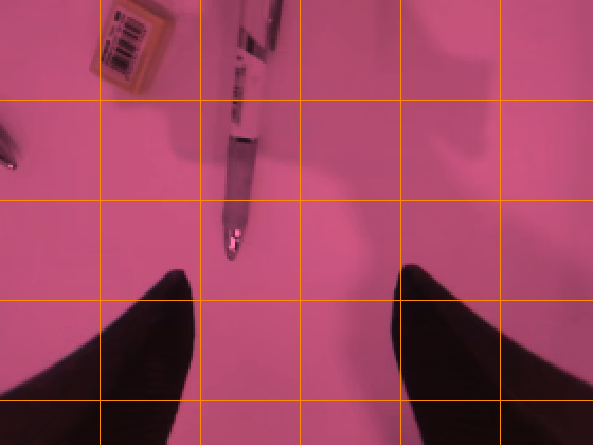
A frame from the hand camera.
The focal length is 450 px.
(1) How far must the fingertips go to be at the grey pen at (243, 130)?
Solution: Approx. 81 millimeters
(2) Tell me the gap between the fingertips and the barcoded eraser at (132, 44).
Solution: Approx. 116 millimeters
